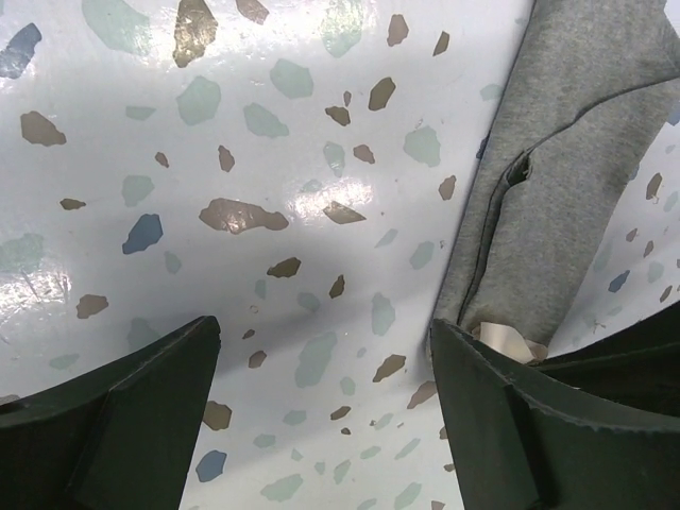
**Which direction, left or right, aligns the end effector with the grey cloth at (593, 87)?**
right

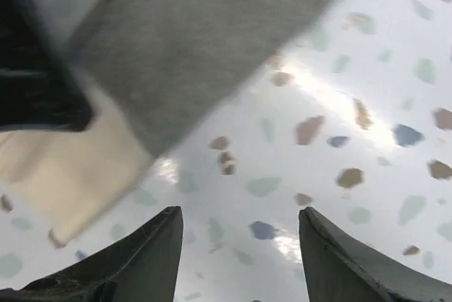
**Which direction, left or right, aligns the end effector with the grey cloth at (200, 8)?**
left

